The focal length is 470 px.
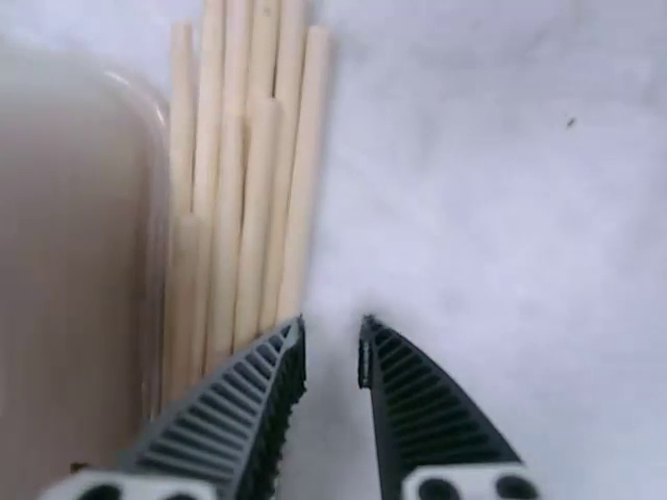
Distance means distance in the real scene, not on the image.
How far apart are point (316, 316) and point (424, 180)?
0.047 metres

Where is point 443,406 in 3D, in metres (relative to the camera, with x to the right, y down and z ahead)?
(0.022, 0.031, 0.094)

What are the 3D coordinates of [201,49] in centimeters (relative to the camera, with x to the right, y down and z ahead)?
(-3.1, -4.7, 11.0)

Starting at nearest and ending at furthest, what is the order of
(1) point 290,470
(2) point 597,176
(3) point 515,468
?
(3) point 515,468 < (2) point 597,176 < (1) point 290,470

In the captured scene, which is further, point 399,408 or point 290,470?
point 290,470

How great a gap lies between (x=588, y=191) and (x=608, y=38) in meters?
0.034

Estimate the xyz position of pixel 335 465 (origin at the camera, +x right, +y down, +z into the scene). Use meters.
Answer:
(0.000, 0.065, 0.144)

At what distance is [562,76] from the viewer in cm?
10.6

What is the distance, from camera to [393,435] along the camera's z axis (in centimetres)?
8.9

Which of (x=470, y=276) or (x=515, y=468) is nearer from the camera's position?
(x=515, y=468)

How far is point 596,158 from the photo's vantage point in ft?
0.361

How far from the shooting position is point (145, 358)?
0.441ft

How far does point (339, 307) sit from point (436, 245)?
0.031 metres

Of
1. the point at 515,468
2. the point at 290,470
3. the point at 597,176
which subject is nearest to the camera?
the point at 515,468

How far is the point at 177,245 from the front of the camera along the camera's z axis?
0.122 metres

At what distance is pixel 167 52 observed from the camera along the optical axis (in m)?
0.115

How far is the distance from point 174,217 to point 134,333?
0.116 ft

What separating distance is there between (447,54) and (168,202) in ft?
0.255

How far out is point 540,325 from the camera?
12.4cm

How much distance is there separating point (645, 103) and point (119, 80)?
0.406 feet

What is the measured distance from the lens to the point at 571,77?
4.16 inches

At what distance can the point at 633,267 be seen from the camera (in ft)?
0.382

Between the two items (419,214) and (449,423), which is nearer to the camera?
(449,423)
